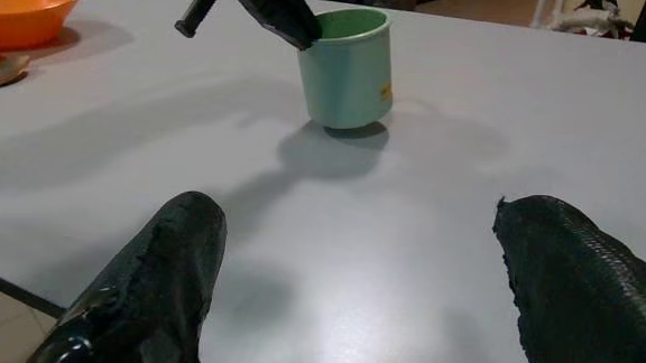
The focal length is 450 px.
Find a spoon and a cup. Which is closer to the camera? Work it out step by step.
Spoon: at (2, 73), depth ≈ 51.2 cm
Cup: at (347, 64), depth ≈ 34.8 cm
Comparison: 34.8 < 51.2
Answer: cup
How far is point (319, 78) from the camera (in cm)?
36.4
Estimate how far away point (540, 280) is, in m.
0.082
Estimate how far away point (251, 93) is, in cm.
47.6
